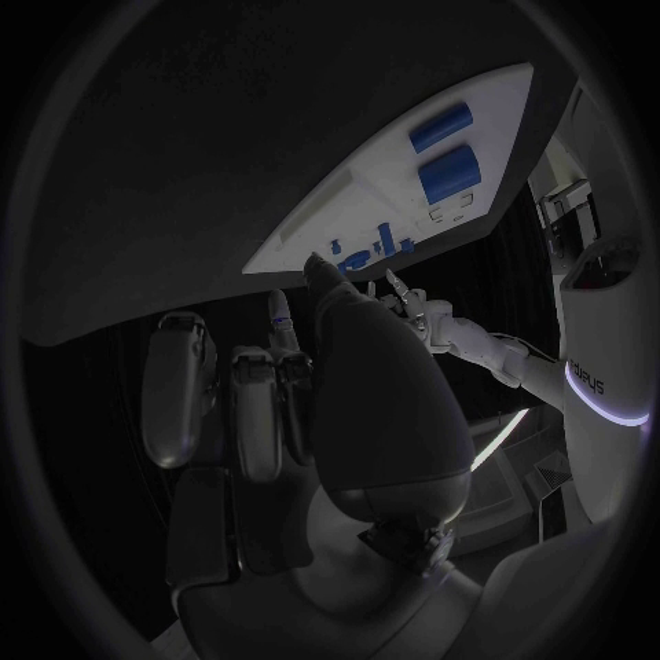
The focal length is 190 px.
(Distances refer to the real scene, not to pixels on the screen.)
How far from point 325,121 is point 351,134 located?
0.02 meters

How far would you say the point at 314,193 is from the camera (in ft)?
0.49

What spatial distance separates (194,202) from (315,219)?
0.351 ft

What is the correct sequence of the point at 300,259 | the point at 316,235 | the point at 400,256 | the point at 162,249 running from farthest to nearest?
the point at 400,256 → the point at 300,259 → the point at 316,235 → the point at 162,249

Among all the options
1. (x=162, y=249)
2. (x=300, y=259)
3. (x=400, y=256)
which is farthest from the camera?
(x=400, y=256)

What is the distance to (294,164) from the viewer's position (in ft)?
0.38

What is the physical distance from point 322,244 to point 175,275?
0.640 feet

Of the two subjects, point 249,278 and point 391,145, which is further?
point 249,278

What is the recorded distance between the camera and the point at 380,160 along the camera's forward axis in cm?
12.4

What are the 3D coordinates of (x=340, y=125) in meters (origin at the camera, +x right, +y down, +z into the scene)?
(0.010, -0.105, 0.093)

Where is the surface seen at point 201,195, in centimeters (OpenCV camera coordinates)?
(-9.1, -7.9, 10.6)

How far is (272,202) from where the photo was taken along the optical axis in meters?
0.15

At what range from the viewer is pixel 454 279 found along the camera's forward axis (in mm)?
1076

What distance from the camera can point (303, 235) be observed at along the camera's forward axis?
191mm

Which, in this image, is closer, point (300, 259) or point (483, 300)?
point (300, 259)

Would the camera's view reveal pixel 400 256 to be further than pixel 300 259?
Yes

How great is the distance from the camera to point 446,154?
0.398 feet

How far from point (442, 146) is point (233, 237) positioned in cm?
21.6

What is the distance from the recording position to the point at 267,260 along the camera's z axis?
10.02 inches

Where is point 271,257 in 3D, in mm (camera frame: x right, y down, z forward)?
(-77, -82, 254)

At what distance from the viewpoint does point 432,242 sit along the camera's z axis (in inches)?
18.49

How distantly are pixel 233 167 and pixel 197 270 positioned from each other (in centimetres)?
15.2

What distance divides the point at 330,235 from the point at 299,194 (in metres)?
0.07
